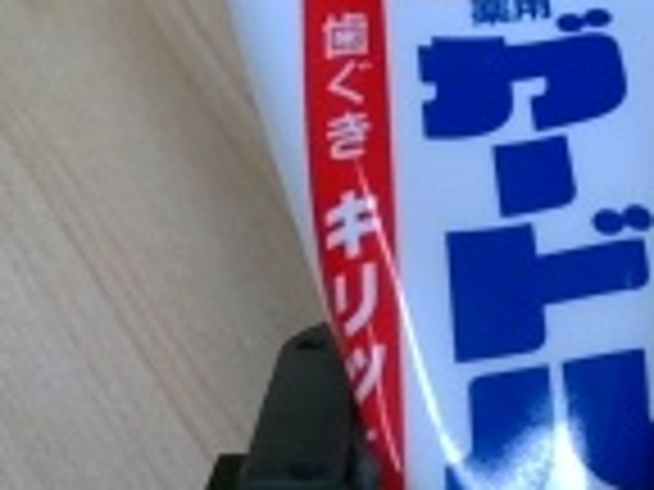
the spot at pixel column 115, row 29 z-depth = 0.142 m.
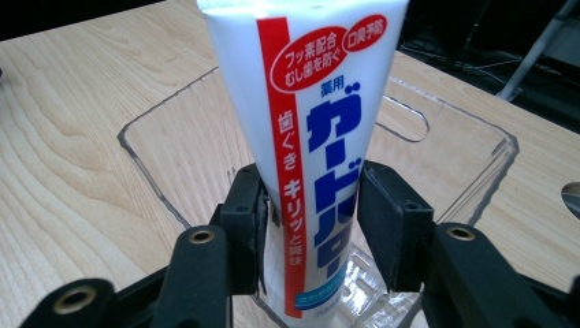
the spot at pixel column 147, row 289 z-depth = 0.062 m.
